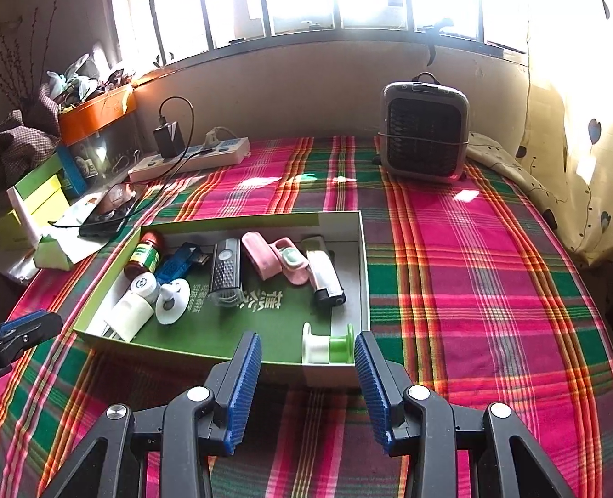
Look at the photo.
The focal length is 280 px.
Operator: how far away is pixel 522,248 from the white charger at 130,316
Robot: My estimate is 15.3 inches.
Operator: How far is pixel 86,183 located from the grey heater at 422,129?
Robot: Estimated: 29.5 inches.
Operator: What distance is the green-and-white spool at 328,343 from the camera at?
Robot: 6.4 inches.
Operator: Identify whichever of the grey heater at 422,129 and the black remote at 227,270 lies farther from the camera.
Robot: The grey heater, I'd say.
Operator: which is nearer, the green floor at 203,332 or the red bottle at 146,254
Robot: The green floor is in front.
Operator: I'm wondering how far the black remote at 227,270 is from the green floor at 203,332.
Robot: Looks like 2.1 inches.
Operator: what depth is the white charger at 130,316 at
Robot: The white charger at 130,316 sits about 7.9 inches away.
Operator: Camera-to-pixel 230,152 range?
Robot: The depth is 17.7 inches.
